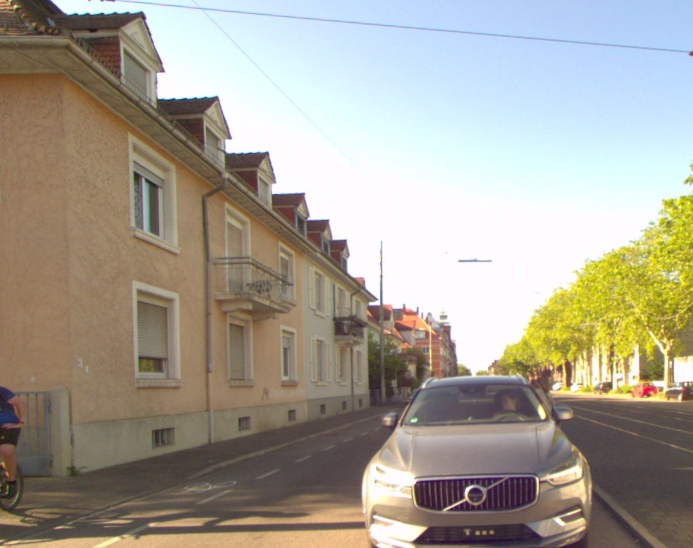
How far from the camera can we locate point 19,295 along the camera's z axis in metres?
11.0

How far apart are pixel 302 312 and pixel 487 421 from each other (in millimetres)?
16665

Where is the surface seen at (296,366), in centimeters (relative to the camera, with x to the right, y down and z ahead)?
(-188, 374, 2175)

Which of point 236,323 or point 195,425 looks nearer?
point 195,425

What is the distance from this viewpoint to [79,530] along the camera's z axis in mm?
7182

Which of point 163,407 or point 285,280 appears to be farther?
point 285,280

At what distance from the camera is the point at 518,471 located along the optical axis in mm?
3593

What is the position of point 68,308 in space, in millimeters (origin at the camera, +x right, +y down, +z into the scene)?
(-4796, 759, 10885)

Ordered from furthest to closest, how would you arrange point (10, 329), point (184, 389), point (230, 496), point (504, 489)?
point (184, 389)
point (10, 329)
point (230, 496)
point (504, 489)

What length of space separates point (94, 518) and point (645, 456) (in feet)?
30.7

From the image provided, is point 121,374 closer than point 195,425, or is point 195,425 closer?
point 121,374

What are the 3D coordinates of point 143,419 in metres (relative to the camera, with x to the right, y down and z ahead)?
(-4.29, 3.23, 12.30)

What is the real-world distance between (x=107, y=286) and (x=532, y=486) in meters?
10.4

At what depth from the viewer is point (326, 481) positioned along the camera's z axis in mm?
9271

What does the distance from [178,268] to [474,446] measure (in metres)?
11.3

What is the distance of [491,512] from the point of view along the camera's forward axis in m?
3.26

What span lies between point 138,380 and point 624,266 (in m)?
37.7

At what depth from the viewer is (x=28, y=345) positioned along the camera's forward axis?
10.8m

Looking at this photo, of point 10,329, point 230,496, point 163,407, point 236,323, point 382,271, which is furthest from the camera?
point 382,271

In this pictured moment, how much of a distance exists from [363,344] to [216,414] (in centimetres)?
1547

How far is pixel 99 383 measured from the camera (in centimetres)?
1126

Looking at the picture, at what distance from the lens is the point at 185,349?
46.8 feet

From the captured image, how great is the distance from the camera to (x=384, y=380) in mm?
38443
